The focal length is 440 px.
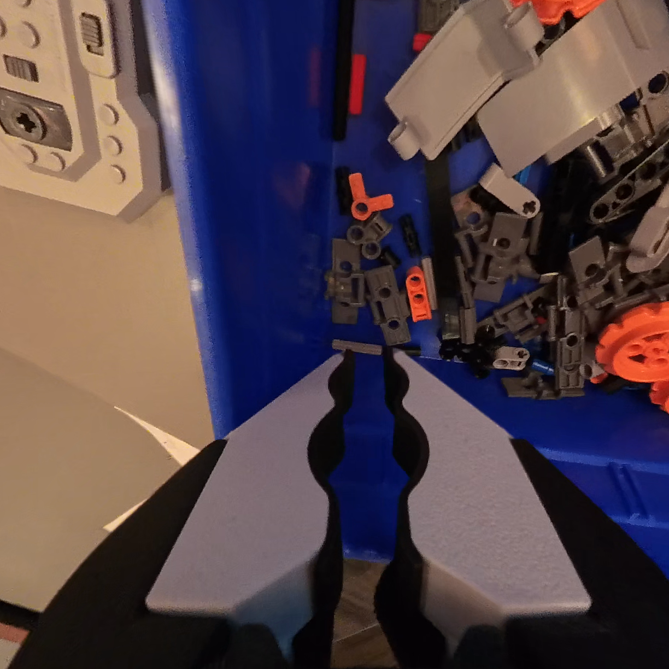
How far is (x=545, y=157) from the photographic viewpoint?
156 millimetres

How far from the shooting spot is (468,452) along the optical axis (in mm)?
86

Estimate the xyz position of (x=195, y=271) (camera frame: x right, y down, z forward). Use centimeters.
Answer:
(-2.5, -1.0, 8.7)

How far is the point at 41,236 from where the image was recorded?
0.670ft

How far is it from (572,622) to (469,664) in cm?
1.7

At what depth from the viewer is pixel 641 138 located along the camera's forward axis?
0.142 metres

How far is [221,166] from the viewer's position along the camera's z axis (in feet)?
0.279

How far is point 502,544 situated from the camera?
2.57 inches

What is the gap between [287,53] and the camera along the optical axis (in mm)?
110

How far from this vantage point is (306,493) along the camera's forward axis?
0.078 meters

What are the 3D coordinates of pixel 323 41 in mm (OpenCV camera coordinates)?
(-1, -79, 137)

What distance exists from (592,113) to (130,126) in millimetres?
134

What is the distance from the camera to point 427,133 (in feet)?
0.488

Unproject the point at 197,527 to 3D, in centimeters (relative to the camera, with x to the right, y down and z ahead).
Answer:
(-2.3, 3.4, 7.3)
